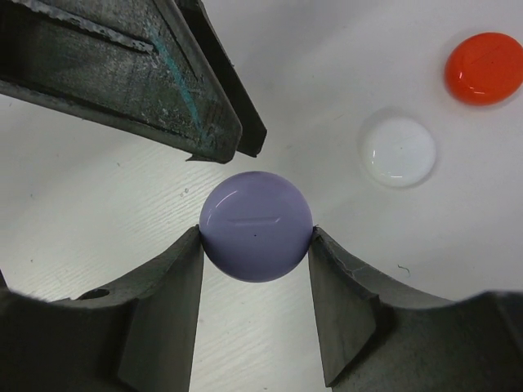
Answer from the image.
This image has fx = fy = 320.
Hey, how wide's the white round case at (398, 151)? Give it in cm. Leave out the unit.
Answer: 5
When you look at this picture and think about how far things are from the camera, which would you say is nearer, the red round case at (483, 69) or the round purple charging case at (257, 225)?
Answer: round purple charging case
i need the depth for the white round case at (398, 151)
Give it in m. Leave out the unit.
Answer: 0.22
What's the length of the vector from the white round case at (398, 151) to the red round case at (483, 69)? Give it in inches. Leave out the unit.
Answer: 3
